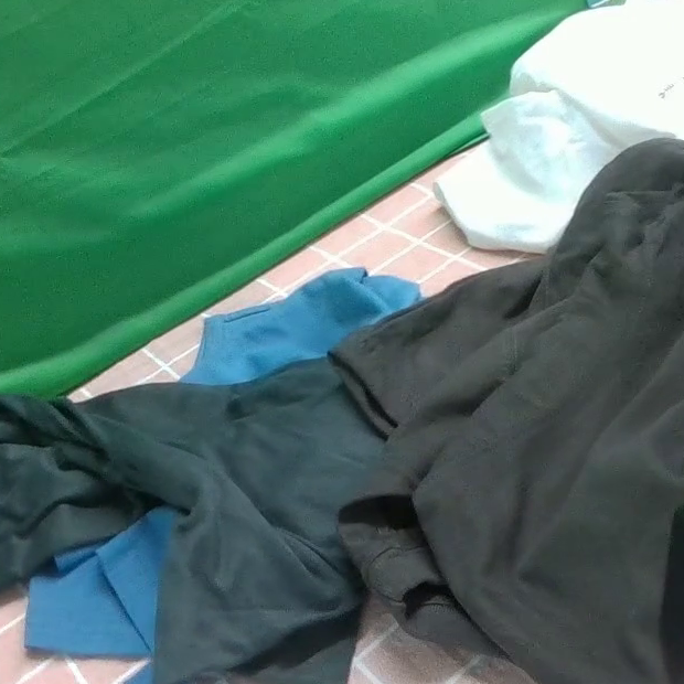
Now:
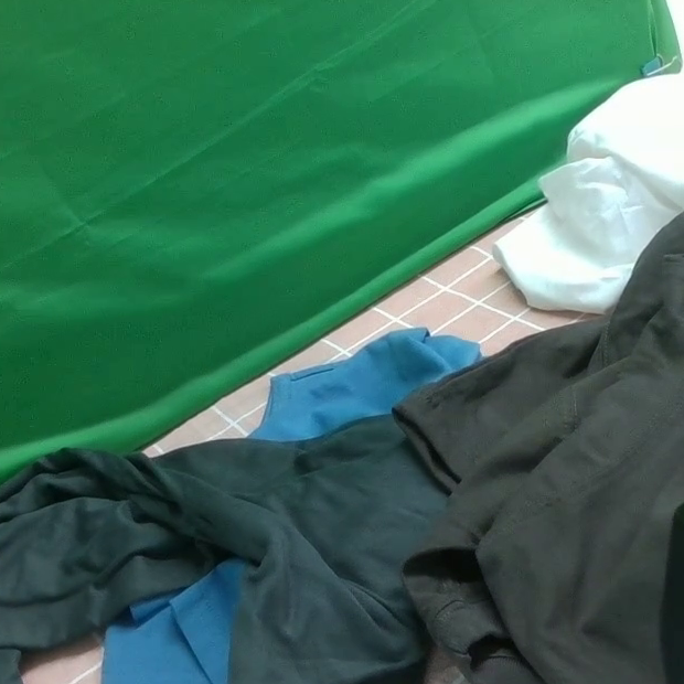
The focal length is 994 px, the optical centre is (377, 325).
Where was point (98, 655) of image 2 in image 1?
[22, 607]
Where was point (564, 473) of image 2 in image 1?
[503, 417]
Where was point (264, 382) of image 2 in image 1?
[196, 323]
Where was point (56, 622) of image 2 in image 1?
out of view
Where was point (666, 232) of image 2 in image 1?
[609, 169]
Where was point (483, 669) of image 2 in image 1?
[418, 616]
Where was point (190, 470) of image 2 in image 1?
[117, 416]
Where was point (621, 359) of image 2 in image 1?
[562, 300]
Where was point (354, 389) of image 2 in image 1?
[290, 331]
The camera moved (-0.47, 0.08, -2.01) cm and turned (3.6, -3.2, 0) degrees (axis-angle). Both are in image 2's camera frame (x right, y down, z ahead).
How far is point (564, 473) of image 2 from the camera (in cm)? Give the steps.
In image 1: (503, 417)
Lens distortion: small
Without the rotation = (503, 417) rotated by (-3.6, 3.2, 0) degrees = (561, 482)
Disparity in y = 482 − 473 = 9 px, too small to triangulate
Depth ≈ 49.2 cm
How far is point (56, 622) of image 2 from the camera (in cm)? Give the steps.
In image 1: out of view, so can't triangulate
Depth ≈ 54.8 cm
